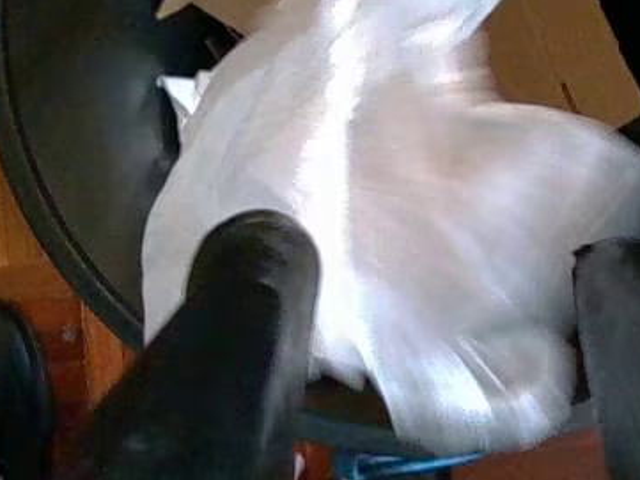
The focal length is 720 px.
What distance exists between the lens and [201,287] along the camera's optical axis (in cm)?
8.2

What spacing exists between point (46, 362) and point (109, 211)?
0.334 meters

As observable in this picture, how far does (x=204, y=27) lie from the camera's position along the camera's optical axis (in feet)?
1.266

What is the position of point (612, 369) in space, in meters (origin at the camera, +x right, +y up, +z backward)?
(0.035, -0.015, -0.082)

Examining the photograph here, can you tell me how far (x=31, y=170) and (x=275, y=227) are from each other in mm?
159

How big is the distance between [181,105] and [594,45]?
0.667 ft

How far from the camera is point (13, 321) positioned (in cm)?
55.7

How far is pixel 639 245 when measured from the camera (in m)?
0.086

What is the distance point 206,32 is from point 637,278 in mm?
343

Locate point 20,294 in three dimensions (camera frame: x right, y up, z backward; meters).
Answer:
(-0.226, -0.041, -0.577)

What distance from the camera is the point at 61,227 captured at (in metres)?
0.233

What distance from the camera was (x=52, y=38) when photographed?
0.884 feet

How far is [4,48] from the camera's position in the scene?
23.5 centimetres

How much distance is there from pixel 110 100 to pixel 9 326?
0.299 m

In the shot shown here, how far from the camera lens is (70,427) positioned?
575 mm

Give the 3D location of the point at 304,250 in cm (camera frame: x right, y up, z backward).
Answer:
(-0.2, -0.1, -9.7)

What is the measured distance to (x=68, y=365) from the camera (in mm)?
575
